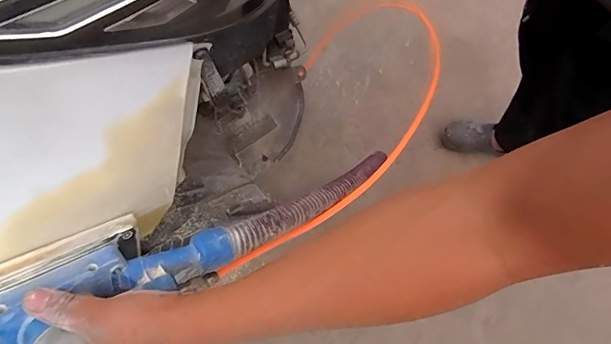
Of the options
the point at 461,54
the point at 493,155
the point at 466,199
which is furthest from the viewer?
the point at 461,54

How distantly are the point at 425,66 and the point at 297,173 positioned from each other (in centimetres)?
53.6

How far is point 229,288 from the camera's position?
1.034 feet

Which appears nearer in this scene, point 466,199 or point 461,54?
point 466,199

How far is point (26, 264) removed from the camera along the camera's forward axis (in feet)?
1.090

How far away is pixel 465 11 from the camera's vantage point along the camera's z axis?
1.345 metres

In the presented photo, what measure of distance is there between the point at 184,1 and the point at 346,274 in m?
0.254

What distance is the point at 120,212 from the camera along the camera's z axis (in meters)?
0.386

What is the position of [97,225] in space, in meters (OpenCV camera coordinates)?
(-0.190, 0.049, 0.374)

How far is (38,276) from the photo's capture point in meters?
0.330

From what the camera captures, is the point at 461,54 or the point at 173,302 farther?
the point at 461,54

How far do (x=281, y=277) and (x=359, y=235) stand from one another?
0.069m

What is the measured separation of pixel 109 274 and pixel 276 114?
0.694 metres

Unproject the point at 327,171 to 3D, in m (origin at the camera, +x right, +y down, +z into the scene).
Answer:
(0.064, -0.002, 1.219)

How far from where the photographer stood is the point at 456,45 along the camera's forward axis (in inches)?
52.06

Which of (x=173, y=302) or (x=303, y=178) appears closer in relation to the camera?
(x=173, y=302)

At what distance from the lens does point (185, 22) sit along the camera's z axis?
13.56 inches

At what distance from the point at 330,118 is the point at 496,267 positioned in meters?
1.006

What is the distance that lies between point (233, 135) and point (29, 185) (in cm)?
66.5

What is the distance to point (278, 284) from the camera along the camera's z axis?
31.1cm

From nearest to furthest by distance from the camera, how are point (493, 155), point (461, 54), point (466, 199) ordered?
point (466, 199)
point (493, 155)
point (461, 54)

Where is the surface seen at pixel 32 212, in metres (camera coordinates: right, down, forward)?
(-0.218, 0.032, 0.327)

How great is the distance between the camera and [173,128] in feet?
1.280
